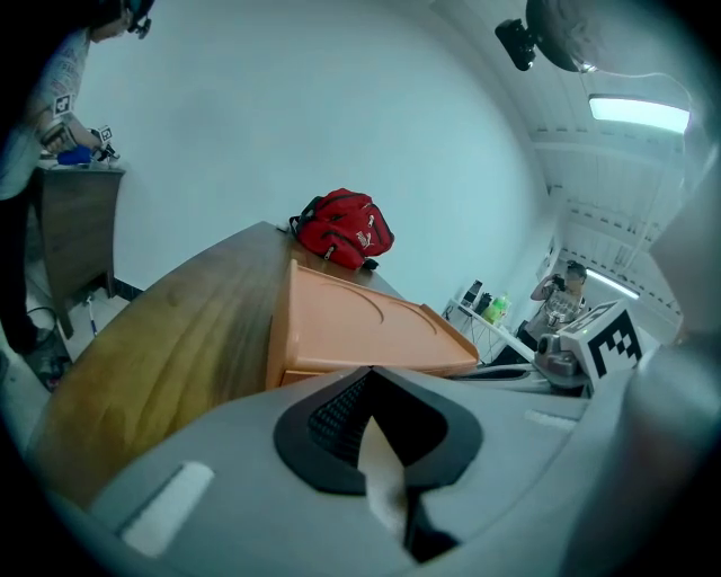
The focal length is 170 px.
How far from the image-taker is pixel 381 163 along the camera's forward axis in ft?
2.492

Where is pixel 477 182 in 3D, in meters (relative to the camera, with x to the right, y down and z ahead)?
(0.837, -0.775, 0.991)

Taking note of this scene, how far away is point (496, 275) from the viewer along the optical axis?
156.6cm

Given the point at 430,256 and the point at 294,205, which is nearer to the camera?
the point at 294,205

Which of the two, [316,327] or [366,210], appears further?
[366,210]

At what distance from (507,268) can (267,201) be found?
231.6 cm

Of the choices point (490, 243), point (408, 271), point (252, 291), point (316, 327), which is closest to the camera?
point (316, 327)

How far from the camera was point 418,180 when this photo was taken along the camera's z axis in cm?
86.3

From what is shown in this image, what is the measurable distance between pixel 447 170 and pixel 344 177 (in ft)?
2.218

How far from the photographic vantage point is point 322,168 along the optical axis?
0.686 metres

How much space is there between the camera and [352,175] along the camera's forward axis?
0.744 m

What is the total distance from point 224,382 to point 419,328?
8.58 inches

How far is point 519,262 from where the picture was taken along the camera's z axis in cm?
168.9

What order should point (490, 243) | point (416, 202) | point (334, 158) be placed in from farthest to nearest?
point (490, 243) → point (416, 202) → point (334, 158)

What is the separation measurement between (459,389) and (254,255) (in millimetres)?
412

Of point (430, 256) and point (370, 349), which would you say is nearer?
point (370, 349)

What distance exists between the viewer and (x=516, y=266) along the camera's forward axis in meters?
1.690

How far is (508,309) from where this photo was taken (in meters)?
1.102

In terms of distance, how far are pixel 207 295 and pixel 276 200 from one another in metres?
0.685

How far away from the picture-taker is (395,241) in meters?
0.988

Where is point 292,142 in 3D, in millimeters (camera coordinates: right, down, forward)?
(-312, -644, 587)

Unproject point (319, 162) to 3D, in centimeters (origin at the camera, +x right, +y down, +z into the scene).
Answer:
(-20.0, -57.5, 66.8)

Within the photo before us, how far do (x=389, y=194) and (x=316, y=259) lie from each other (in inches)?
23.33
